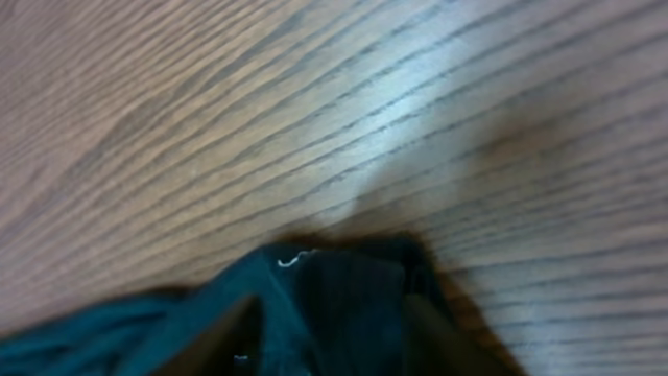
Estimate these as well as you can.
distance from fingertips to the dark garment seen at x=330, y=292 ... 0.028 meters.
